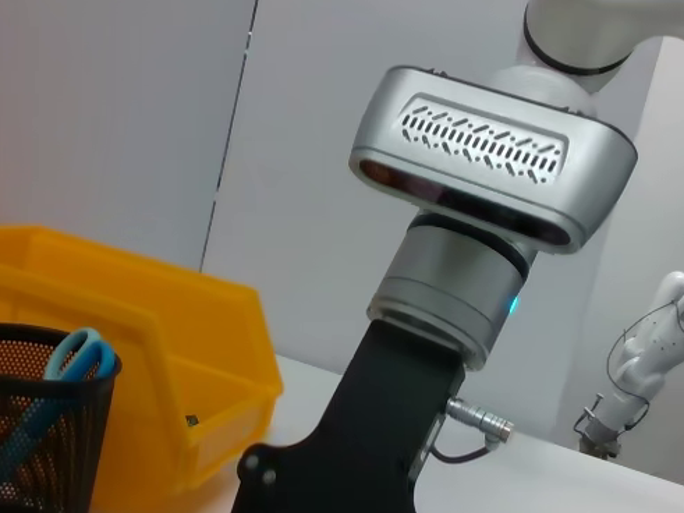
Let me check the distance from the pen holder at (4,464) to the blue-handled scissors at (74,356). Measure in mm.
They're about 67 millimeters apart.
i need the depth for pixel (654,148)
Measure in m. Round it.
Looks like 2.52 meters.
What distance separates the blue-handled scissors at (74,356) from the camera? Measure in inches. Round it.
16 inches from the camera.
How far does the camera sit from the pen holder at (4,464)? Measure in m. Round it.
0.36 meters from the camera.
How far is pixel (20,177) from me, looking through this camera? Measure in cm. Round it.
Roughly 62 centimeters from the viewpoint.
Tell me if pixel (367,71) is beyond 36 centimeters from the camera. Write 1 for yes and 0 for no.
1
